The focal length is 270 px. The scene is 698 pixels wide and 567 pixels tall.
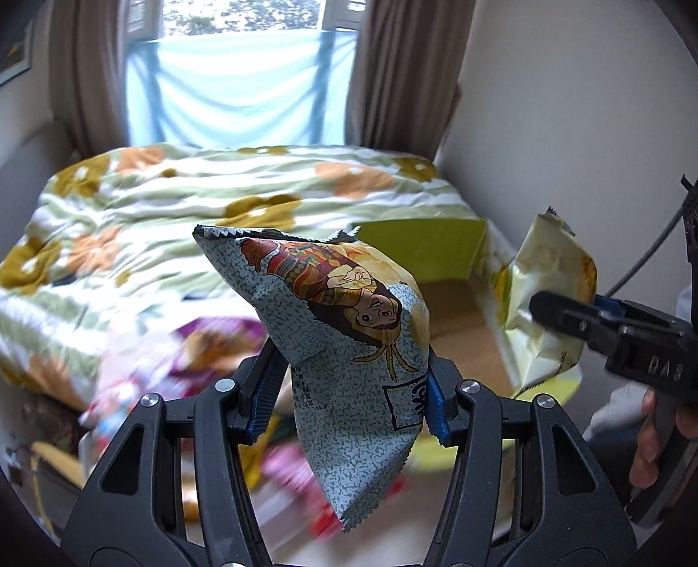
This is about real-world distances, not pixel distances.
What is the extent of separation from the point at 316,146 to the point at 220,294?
95.6cm

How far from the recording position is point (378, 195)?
1029 millimetres

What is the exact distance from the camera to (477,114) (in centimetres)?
101.9

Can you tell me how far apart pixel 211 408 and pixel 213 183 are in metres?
1.037

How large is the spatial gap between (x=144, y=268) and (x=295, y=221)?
52.0 centimetres

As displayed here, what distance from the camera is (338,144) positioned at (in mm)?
1330

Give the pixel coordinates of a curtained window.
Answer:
(240, 87)

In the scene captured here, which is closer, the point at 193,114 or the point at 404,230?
the point at 404,230

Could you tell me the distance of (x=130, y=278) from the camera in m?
0.621

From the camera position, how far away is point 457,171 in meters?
1.287

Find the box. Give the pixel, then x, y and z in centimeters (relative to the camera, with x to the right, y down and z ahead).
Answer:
[428, 249], at (13.5, -3.2, 44.0)

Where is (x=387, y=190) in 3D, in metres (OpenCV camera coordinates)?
(0.158, -0.316, 1.051)

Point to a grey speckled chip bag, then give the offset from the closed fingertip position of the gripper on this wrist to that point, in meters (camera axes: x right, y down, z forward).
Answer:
(349, 349), offset (0.001, -0.007, -0.040)

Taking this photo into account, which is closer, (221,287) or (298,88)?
(221,287)

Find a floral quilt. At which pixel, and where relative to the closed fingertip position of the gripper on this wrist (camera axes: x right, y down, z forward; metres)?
[218,192], offset (-0.476, -0.315, 0.753)

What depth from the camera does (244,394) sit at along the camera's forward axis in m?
0.077

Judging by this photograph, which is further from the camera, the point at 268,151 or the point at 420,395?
the point at 268,151

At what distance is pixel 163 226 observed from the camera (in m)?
0.777

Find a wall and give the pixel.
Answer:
[567,131]

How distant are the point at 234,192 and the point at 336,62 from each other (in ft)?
2.958

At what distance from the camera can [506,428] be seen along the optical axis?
6.7cm

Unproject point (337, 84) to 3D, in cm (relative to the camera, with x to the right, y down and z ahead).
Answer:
(-5.9, -98.7, 119.8)

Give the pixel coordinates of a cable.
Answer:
(646, 257)
